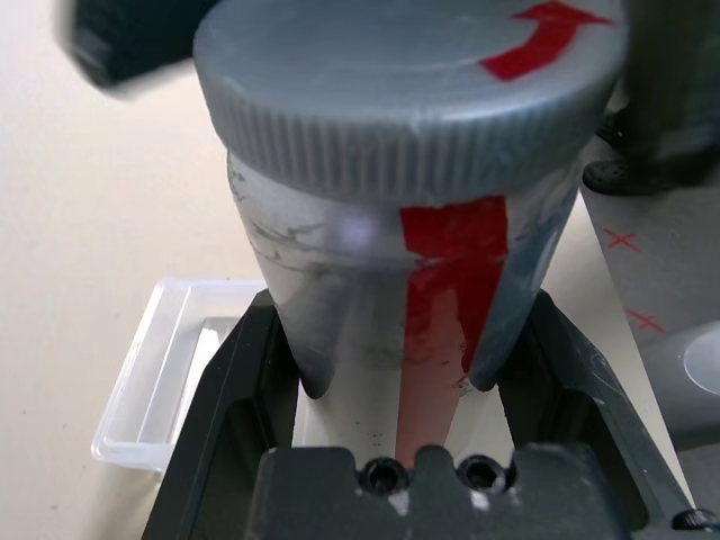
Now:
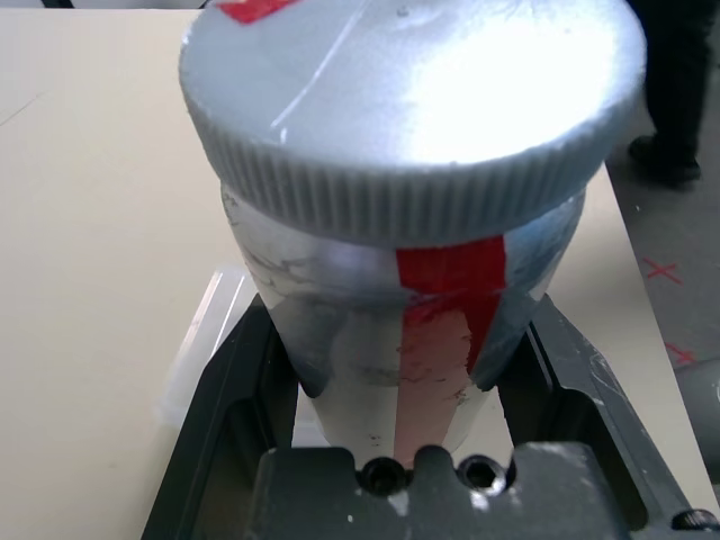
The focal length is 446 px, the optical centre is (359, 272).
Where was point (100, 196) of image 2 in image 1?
[23, 210]
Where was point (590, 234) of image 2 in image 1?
hidden
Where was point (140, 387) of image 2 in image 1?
[76, 423]
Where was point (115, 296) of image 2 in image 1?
[44, 322]
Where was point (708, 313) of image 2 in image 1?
[666, 278]
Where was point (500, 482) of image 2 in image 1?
on the gripper
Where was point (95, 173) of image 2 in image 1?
[15, 185]
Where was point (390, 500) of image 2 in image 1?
on the gripper
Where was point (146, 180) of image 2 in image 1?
[76, 189]
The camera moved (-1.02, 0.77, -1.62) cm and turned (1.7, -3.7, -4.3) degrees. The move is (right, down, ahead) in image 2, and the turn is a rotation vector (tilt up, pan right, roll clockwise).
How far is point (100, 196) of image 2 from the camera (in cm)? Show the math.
Same point in image 1: (23, 210)
Lens distortion: small
Without the rotation = (23, 210) rotated by (-1.7, 3.7, 4.3) degrees = (72, 203)
Shift in x = 72 - 100 = -28 px
Pixels from centre = 72 - 359 = -287 px
Depth = (focal length * move right - pixels from centre * move ahead) / shift = (446 * (-1.02) - (-287) * (-1.62)) / (-28) = (-454.92 - 464.94) / (-28) = -919.86 / (-28) = 32.9 cm
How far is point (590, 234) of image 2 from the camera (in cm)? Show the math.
Same point in image 1: hidden, so can't triangulate
Estimated depth ≈ 29.8 cm
